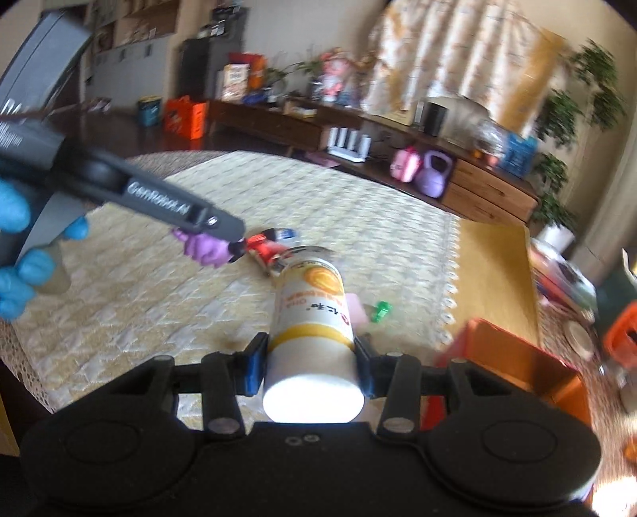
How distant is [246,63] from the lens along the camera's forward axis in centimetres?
199.3

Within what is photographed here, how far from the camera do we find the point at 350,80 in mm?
1755

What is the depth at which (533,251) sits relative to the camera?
0.47 metres

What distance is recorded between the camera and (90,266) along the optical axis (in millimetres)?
298

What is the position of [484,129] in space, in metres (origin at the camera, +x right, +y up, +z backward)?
(0.963, 0.796, -1.319)

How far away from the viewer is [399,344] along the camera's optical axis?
0.999ft

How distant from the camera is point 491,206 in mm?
1385

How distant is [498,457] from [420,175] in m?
1.76

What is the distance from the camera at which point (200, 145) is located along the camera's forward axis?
6.800 ft

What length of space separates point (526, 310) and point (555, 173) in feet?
4.69

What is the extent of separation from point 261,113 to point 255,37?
0.88m

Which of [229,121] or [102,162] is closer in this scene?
[102,162]

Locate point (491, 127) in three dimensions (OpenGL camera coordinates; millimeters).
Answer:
(1012, 815, -1317)

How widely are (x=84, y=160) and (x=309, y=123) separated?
191.4cm

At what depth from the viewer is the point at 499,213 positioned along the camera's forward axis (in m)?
1.37

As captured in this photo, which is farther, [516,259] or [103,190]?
[516,259]

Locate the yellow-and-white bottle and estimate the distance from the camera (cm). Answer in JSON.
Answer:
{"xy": [313, 318], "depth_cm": 12.5}

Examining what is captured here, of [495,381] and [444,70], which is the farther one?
[444,70]
